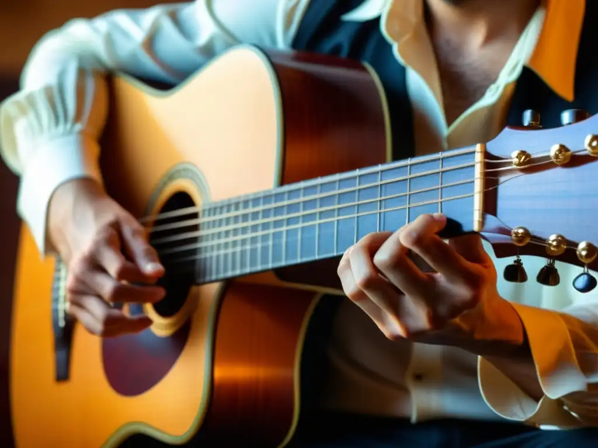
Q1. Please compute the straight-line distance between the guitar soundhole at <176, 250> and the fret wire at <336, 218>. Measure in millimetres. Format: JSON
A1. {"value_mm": 206}

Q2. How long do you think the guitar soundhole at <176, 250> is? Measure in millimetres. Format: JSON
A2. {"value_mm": 107}

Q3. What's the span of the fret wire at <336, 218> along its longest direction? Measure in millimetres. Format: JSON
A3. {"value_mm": 53}

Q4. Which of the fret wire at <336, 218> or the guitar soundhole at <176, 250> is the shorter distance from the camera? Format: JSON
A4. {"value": "fret wire"}

